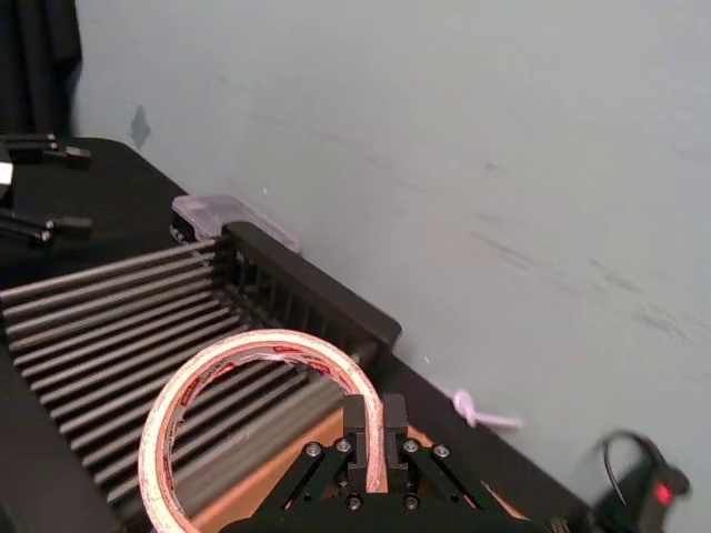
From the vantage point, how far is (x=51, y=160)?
358mm

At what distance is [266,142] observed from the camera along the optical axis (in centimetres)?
55.1

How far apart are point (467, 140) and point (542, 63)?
0.262 ft

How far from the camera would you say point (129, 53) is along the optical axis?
0.727 m

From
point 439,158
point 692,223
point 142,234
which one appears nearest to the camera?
point 692,223

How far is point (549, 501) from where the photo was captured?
0.356 meters

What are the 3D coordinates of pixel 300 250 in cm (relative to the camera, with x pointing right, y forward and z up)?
(-7.0, 53.3, 2.8)

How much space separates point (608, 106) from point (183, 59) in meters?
0.566

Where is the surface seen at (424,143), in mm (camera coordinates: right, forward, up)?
(61, 402, 119)

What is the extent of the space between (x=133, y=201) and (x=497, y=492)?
586 mm

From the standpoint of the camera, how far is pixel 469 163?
0.378 meters

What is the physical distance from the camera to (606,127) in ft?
0.993

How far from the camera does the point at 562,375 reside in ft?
1.195

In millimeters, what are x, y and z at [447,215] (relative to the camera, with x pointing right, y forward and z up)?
(82, 403, 53)

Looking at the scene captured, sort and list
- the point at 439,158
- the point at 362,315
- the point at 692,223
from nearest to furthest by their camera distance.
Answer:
the point at 692,223, the point at 362,315, the point at 439,158

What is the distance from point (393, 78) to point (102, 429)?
376 mm

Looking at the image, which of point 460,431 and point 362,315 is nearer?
point 362,315

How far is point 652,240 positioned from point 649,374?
0.331ft

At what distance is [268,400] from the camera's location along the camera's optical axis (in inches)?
14.24

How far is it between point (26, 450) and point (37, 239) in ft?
0.544

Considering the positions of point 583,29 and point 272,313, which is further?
point 272,313

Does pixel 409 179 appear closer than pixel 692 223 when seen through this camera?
No

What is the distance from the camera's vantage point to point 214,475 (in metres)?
0.244
